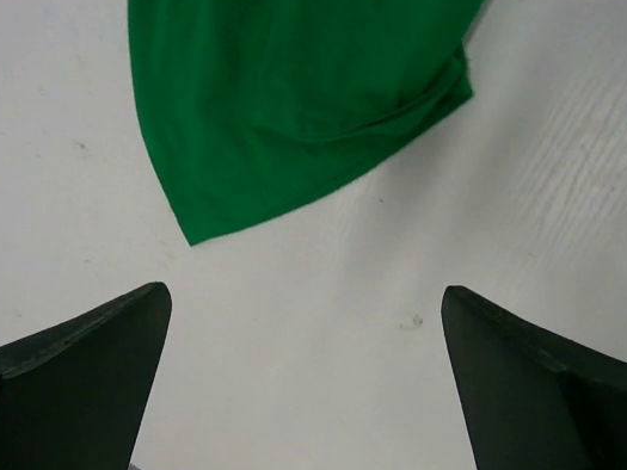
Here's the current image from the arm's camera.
Is pixel (x=411, y=451) nearer to the point the photo was taken from than pixel (x=350, y=177)? Yes or no? Answer: No
Is pixel (x=249, y=70) nearer to the point the photo was taken from than pixel (x=514, y=31)? Yes or no? Answer: No
Is pixel (x=613, y=257) nearer to the point the photo was taken from than pixel (x=460, y=436)? Yes or no? Answer: Yes
Let me know the depth of pixel (x=554, y=289). Reply in plain English. Answer: 272 mm.
Roughly how far is pixel (x=514, y=31) from pixel (x=460, y=436) in the actual scene? Reply in plain English. Answer: Looks like 262 mm.
For the log: distance between pixel (x=613, y=257) and pixel (x=411, y=451)? Reply in plain English. Answer: I'd say 196 mm.
